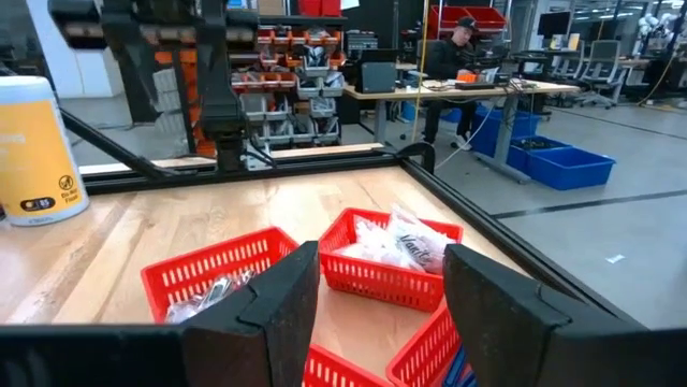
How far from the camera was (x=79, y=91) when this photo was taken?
165.87 inches

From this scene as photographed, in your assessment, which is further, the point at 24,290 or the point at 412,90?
the point at 412,90

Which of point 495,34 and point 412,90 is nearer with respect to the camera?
point 412,90

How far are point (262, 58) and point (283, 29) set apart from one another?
8.72 inches

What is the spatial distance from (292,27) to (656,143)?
13.234 ft

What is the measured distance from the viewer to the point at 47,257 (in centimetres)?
45.5

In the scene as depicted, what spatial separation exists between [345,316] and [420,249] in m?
0.105

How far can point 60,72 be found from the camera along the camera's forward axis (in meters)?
4.076

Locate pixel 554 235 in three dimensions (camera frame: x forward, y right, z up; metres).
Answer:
(2.026, 1.227, -0.244)

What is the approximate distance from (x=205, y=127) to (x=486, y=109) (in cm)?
308.6

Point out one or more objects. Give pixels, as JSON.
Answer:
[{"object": "person", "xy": [451, 48]}]

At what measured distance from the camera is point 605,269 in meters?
1.730

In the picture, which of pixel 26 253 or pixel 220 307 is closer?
pixel 220 307

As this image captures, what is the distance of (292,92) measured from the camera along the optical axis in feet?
7.256

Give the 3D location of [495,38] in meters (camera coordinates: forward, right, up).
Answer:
(4.341, 1.886, 1.967)

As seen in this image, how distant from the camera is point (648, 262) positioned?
5.868ft

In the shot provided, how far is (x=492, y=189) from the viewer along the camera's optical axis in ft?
8.609

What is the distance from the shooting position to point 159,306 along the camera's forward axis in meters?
0.309
